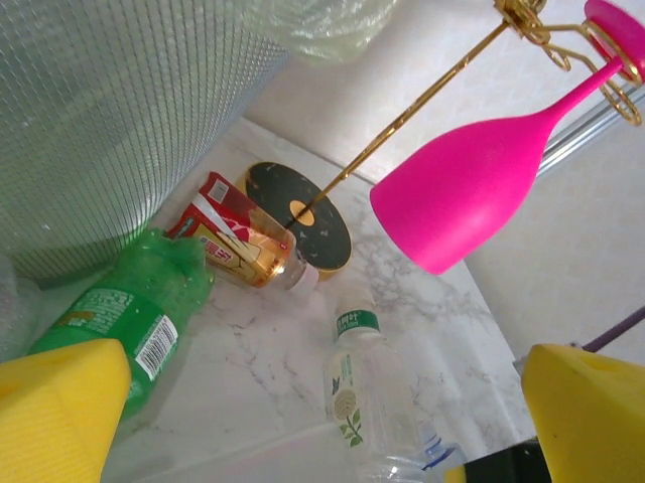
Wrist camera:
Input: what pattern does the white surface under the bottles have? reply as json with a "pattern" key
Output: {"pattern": "grey marble veining"}
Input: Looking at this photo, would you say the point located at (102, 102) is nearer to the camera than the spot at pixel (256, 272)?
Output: Yes
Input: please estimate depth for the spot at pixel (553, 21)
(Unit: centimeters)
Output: 53.3 centimetres
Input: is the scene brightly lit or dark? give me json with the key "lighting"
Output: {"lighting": "brightly lit"}
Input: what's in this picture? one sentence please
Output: a tilted view of a marbled white surface with some plastic bottles lying on it, a bright pink goblet hanging from a gold stand, and yellow gripper fingers at the bottom edges.
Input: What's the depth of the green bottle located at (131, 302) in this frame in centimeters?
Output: 20.4 centimetres
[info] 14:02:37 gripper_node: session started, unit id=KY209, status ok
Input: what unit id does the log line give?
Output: KY209
